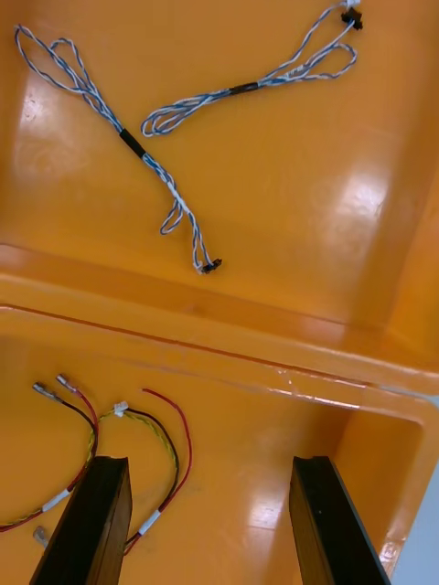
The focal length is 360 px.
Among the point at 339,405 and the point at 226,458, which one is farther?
the point at 226,458

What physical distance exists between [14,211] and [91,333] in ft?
0.35

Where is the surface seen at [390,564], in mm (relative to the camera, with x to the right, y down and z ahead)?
(114, 174, 228)

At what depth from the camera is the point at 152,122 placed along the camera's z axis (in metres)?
0.22

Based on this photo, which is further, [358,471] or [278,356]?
[358,471]

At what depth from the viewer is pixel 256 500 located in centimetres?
28.2

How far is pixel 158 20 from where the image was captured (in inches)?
8.53

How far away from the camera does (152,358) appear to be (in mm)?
188

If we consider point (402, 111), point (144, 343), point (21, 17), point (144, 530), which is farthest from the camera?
point (144, 530)

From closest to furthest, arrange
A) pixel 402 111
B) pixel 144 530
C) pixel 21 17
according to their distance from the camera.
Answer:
pixel 21 17
pixel 402 111
pixel 144 530

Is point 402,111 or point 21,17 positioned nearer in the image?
point 21,17

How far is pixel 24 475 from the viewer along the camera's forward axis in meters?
0.26

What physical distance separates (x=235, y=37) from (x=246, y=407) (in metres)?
0.25

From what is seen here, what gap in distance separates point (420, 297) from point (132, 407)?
21.6 centimetres

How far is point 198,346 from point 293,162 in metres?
0.14

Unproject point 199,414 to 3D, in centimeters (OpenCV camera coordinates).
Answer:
(-0.9, 9.0, 26.5)

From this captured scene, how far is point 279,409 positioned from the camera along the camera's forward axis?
27.1 centimetres

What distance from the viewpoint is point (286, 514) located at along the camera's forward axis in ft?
0.94

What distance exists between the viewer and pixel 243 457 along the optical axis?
275mm

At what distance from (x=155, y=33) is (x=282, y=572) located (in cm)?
40.9

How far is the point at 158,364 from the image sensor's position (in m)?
0.19

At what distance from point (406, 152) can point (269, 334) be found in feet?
0.55

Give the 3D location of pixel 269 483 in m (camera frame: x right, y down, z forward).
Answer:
(0.045, 0.150, 0.281)
